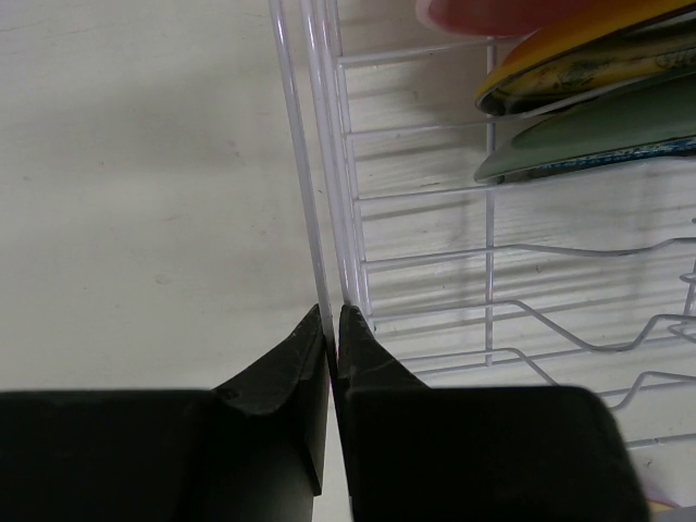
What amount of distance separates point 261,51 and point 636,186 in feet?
0.657

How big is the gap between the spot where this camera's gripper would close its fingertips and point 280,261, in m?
0.087

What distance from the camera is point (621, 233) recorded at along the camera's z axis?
0.233m

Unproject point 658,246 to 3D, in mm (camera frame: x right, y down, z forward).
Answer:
(171, -12, 234)

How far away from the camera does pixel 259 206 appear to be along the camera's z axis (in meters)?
0.215

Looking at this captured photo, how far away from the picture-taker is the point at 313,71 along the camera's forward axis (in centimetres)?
18.3

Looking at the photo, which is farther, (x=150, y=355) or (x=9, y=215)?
(x=150, y=355)

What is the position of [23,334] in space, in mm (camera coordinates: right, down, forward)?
(-185, 38, 238)

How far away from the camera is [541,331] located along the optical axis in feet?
0.844

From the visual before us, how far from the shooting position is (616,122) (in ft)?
0.306

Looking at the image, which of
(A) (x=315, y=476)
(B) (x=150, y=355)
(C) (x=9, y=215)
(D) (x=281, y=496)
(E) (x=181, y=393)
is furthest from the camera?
(B) (x=150, y=355)

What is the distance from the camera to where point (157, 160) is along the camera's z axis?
203mm

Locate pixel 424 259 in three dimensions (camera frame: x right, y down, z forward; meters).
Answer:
(0.040, -0.004, 0.232)

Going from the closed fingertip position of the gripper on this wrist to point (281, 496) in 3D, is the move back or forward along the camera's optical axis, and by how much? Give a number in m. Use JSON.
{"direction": "back", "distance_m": 0.083}

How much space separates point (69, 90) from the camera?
188 mm

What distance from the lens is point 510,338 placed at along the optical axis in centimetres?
25.8

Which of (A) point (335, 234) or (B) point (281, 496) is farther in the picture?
(A) point (335, 234)

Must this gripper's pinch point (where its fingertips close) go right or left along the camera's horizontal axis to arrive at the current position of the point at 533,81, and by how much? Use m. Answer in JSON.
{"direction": "right", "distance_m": 0.053}

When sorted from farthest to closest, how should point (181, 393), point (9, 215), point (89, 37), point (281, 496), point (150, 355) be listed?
point (150, 355)
point (9, 215)
point (89, 37)
point (281, 496)
point (181, 393)

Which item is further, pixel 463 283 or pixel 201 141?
pixel 463 283

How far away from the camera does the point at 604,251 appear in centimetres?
23.7

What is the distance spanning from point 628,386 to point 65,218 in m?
0.352

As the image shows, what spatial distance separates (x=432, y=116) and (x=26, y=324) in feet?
0.806

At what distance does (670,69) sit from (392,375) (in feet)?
0.289

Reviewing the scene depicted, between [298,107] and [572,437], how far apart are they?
7.25 inches

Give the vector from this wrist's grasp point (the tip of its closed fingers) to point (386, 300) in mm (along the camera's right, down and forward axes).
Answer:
(26, 3, 93)

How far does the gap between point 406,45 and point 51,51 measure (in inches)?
6.05
